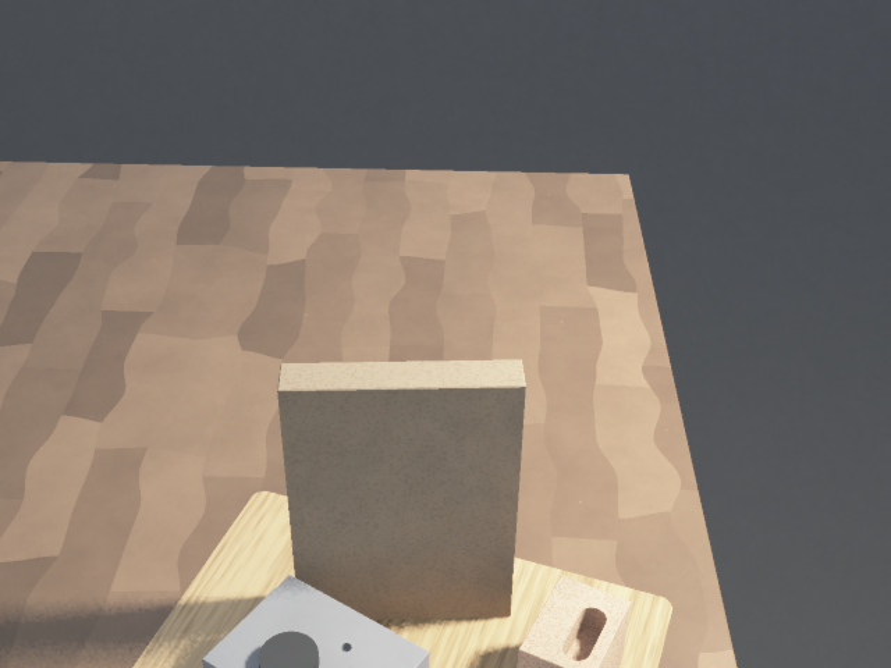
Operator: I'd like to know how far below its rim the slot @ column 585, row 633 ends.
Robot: Approx. 22 mm
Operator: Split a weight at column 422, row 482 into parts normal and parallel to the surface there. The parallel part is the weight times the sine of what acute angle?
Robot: Approx. 90°
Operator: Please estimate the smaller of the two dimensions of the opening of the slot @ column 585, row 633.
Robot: Approx. 19 mm
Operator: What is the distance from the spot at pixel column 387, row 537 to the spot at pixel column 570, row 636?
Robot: Approx. 140 mm
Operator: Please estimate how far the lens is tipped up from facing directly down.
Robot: Approx. 54°
